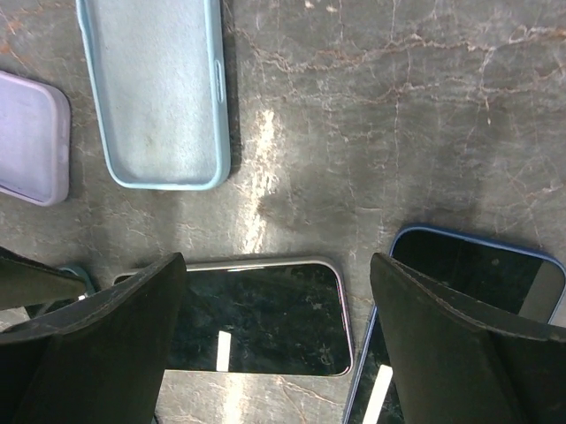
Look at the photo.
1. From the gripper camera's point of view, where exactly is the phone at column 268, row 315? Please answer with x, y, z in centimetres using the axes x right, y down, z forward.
(-0.7, 5.8, 19.3)
